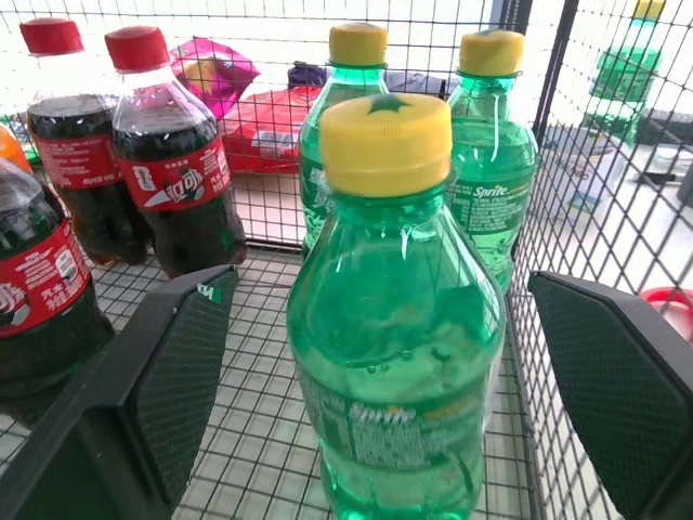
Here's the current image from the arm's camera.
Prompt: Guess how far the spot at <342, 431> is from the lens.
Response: 109mm

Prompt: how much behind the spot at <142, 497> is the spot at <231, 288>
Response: 32mm

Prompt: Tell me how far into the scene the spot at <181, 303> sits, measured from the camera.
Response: 72mm

